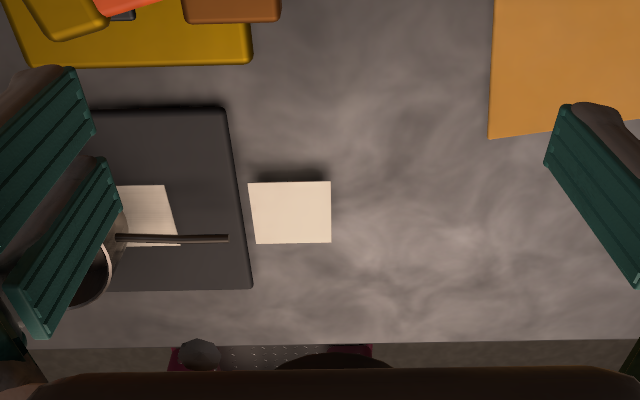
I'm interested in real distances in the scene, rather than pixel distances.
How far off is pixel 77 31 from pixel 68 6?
0.033ft

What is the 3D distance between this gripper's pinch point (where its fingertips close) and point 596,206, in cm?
6.7

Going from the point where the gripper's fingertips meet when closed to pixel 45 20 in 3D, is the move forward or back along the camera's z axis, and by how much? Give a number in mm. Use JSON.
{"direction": "forward", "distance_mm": 64}

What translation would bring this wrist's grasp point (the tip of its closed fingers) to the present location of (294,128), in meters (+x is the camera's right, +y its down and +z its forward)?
(-0.018, -0.029, 0.177)

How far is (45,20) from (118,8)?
0.098 feet

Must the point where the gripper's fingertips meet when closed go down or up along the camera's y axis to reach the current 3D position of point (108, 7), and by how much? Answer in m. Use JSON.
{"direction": "up", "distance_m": 0.060}

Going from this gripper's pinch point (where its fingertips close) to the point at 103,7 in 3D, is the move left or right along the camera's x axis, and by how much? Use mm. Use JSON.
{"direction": "left", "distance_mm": 88}

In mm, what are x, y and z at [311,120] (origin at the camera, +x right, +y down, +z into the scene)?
(-5, -50, 305)

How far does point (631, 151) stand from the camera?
10.5cm

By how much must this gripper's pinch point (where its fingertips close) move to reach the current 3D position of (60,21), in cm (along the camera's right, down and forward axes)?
(-10.6, -5.5, 6.5)

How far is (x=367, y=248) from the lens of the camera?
37.4cm

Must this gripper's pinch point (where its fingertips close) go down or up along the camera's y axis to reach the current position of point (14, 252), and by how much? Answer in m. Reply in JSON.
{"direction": "down", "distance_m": 0.028}

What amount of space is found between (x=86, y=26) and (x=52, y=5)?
14 mm

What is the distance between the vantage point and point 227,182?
1.058ft

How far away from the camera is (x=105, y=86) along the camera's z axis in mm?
291

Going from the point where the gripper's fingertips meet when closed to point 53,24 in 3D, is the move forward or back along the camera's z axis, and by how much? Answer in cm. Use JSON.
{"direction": "forward", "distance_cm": 6.5}

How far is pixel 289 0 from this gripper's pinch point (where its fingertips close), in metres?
0.158

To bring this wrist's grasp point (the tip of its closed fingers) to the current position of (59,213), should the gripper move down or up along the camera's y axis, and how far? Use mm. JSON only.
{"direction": "down", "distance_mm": 20}

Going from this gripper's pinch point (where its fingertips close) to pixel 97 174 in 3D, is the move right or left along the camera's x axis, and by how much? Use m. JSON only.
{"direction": "left", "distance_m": 0.061}

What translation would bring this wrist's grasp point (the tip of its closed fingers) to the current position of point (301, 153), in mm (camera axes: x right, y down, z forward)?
(-14, -14, 189)
